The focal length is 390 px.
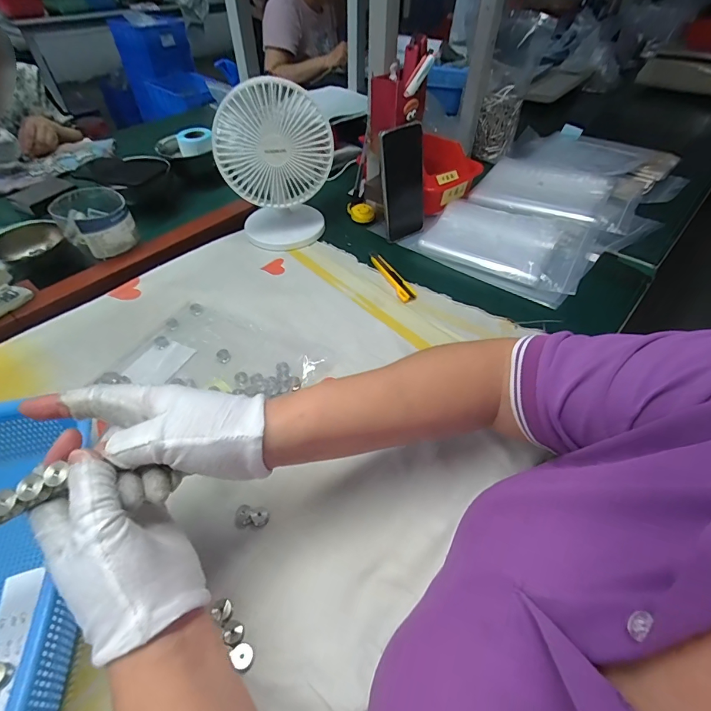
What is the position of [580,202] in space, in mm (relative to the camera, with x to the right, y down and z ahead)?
(385, -263, 668)

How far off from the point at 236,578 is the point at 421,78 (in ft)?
2.106

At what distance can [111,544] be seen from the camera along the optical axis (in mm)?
201

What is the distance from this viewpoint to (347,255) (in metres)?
0.634

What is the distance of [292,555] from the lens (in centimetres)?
33.4

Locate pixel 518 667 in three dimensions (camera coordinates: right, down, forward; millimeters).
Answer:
(76, 145, 181)

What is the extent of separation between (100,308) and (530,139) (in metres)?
0.888

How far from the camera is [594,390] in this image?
0.847 feet

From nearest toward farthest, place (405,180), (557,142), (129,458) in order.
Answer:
1. (129,458)
2. (405,180)
3. (557,142)

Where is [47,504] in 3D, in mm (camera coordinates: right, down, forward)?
(-181, 88, 229)

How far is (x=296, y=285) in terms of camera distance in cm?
56.0

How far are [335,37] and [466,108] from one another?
3.543 feet

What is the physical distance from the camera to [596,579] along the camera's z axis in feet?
0.612

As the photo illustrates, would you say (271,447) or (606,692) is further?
(271,447)

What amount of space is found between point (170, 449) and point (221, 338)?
29.7cm

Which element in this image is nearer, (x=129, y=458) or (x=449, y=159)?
(x=129, y=458)

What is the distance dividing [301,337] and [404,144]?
33.9 centimetres

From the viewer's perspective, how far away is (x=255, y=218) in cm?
68.6

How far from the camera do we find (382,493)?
14.44 inches

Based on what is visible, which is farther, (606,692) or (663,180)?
(663,180)

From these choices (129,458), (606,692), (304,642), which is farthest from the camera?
(304,642)

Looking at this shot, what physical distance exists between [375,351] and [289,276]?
0.624ft

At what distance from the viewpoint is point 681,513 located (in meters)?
0.174
